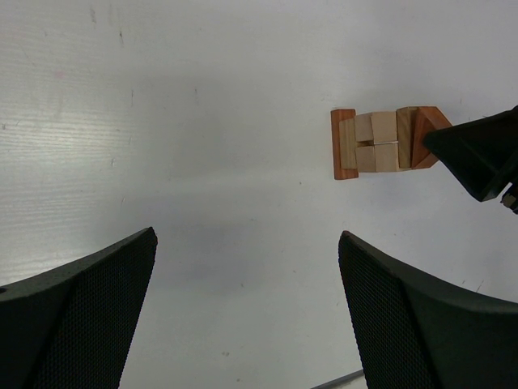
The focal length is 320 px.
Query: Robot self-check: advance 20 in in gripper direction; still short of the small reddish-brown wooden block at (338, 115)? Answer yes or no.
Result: No
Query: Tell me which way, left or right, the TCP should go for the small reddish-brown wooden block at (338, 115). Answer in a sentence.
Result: With the gripper as reference, the small reddish-brown wooden block at (338, 115) sits to the right.
